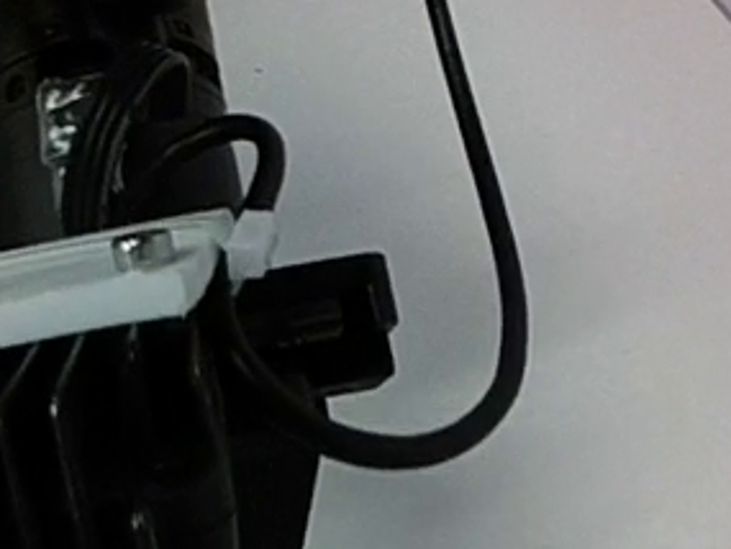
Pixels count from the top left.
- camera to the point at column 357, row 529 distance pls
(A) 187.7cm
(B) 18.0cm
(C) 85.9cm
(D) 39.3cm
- D
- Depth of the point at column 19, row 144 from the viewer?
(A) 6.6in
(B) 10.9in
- A
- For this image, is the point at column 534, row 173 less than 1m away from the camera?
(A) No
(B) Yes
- B
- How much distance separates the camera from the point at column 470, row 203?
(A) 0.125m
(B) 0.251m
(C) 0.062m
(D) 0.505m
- D
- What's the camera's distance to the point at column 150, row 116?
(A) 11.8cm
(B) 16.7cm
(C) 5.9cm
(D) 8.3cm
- B
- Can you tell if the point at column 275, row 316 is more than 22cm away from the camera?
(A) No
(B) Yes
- A
